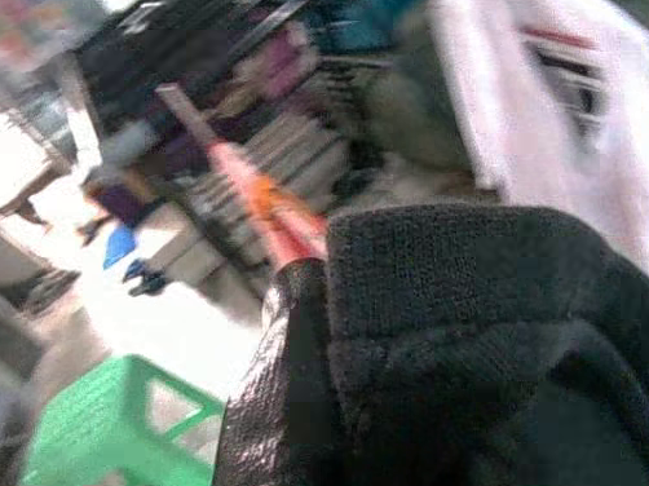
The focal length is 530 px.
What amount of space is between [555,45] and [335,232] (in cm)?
56.7

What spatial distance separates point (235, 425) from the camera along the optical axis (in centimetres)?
6.4

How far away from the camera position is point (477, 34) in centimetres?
64.9

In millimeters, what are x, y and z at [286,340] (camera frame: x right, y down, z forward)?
(-5, 13, 67)

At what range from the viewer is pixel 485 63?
2.190 ft

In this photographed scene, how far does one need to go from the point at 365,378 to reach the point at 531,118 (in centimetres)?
63.2

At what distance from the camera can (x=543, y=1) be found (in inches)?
20.59

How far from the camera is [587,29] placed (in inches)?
19.09

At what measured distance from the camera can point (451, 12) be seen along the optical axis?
0.667 meters

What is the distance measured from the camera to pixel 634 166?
0.498 m

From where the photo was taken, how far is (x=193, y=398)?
48.72 inches

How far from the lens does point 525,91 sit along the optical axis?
0.607m

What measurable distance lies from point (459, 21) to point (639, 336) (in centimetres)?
67.1

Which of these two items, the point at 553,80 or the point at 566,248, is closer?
the point at 566,248

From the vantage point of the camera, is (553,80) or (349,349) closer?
(349,349)

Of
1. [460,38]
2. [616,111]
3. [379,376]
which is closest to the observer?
[379,376]

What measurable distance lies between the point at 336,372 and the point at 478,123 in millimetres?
758

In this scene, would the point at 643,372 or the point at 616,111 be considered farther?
the point at 616,111

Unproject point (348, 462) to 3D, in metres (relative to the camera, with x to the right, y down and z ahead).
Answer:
(0.003, 0.025, 0.059)

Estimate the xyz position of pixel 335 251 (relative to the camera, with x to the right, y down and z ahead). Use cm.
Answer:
(0.1, 0.1, 6.0)

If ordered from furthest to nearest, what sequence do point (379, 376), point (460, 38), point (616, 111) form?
1. point (460, 38)
2. point (616, 111)
3. point (379, 376)

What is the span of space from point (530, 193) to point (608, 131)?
0.203m

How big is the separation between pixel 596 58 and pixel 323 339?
524 millimetres
